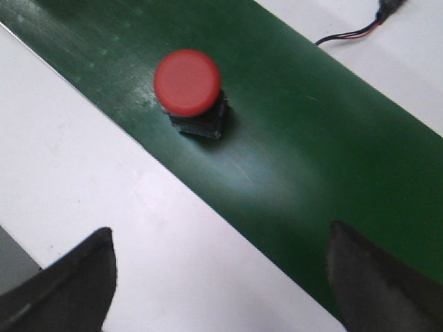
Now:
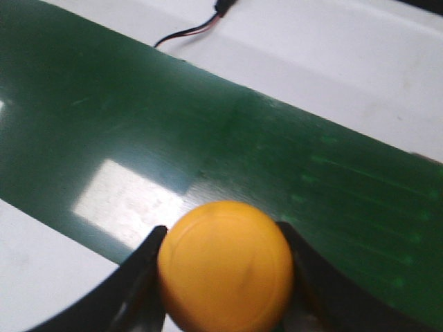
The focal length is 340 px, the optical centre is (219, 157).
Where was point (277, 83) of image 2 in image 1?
[423, 109]
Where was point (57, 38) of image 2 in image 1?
[240, 27]
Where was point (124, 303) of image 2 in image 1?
on the gripper
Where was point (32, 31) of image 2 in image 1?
[214, 12]
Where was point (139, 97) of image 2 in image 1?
[315, 110]
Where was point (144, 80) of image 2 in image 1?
[322, 93]
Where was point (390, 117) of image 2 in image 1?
out of view
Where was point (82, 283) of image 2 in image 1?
[203, 254]
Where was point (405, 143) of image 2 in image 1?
out of view
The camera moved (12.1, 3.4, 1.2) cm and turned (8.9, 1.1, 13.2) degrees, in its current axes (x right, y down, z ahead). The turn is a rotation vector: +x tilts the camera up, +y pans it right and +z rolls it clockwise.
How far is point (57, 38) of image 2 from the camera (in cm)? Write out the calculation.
In image 1: (240, 27)
Lens distortion: small
Corrected for the turn = (240, 27) rotated by (-8.9, -1.1, -13.2) degrees = (210, 84)
Shift in x = 210 − 57 = 153 px
Pixels from centre = 210 − 219 = -9 px
Depth = (focal length × move right − pixels from centre × move ahead) ÷ shift = (340 × 12.1 − (-9) × 1.2) ÷ 153 = (4114 − (-10.8)) ÷ 153 = 4124.8 ÷ 153 = 27.0 cm
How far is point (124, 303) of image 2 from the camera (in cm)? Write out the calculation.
In image 1: it moves with the camera, so can't triangulate
Estimated depth ≈ 7.1 cm
